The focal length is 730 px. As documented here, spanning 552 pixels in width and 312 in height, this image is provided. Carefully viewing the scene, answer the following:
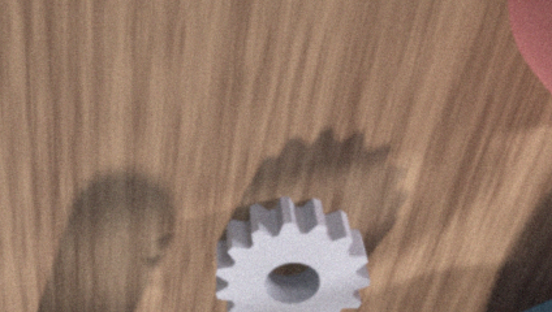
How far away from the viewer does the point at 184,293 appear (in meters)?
0.215

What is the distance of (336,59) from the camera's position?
177mm

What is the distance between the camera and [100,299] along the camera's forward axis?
0.214 metres

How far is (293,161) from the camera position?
0.630 ft

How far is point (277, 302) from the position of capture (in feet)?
0.667

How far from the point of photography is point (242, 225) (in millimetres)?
200

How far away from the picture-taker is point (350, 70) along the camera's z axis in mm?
179

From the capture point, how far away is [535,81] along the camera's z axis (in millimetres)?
184

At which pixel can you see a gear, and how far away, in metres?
(284, 245), 0.192 metres
